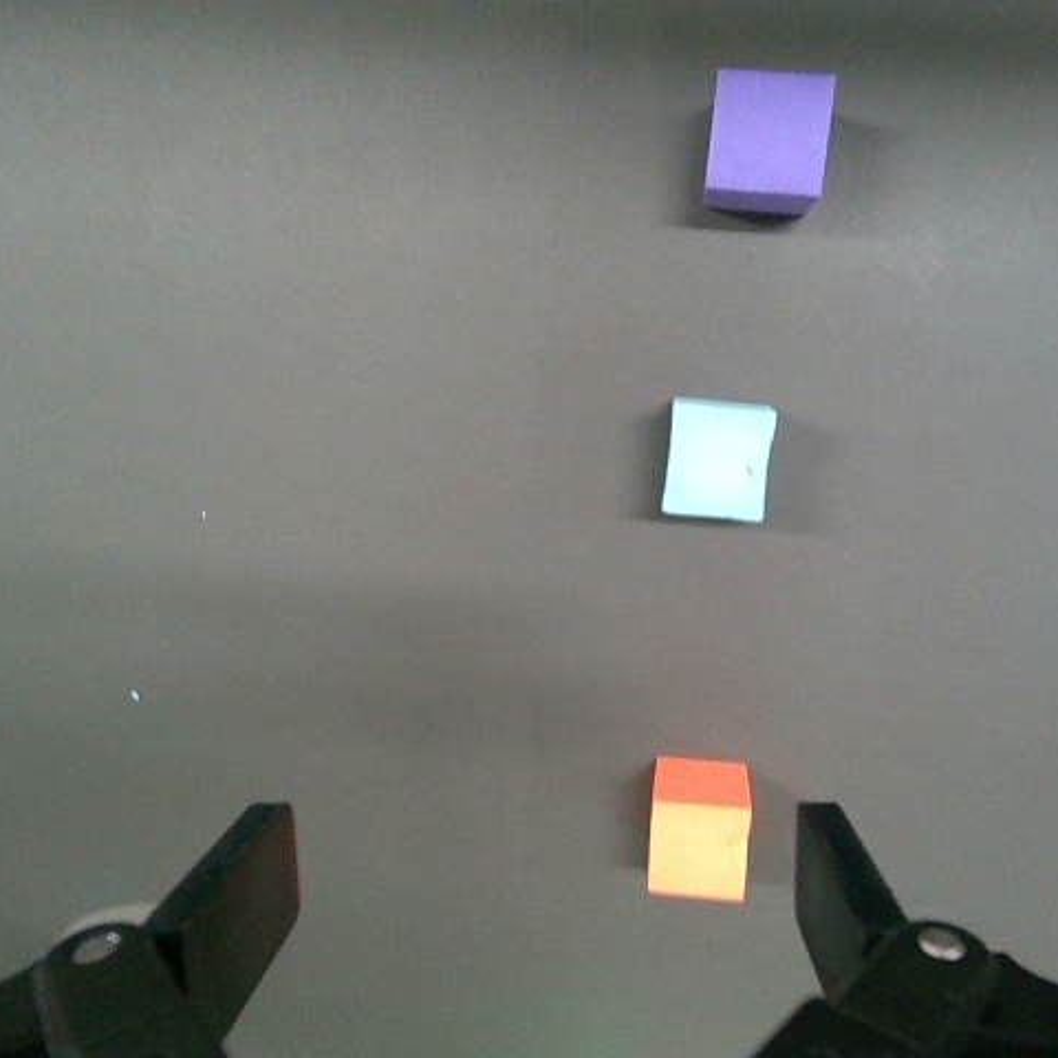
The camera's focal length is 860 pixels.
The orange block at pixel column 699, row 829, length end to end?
That's around 8.7 cm.
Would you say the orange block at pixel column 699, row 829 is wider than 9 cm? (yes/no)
no
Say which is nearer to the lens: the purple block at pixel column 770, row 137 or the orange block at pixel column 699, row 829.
The purple block is in front.
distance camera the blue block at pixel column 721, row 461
Around 50.2 cm.
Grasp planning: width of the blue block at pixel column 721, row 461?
Best guess: 5.9 cm.
